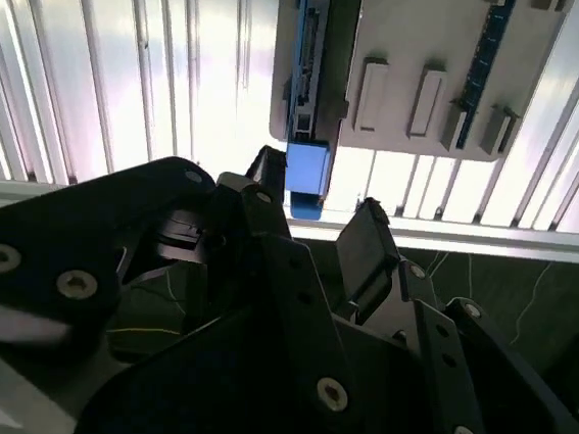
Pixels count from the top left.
[request] Let me know the depth of the surface at (468, 190).
[reply] ~38.5 centimeters
[request] Need to know the nearer one: the surface at (562, 314) or the surface at (560, 223).
[reply] the surface at (560, 223)
[request] Does the gap between the lens and the surface at (450, 28) exceed 24 centimeters? Write 1 for yes and 0 for no.
[reply] 1
[request] Distance of the surface at (392, 57) from the lens?
[reply] ~31.2 centimeters
[request] How far away does the surface at (505, 315) sit from the point where this was shot?
[reply] ~164.6 centimeters
[request] The surface at (43, 314) is how far from the camera?
[reply] ~6.1 centimeters
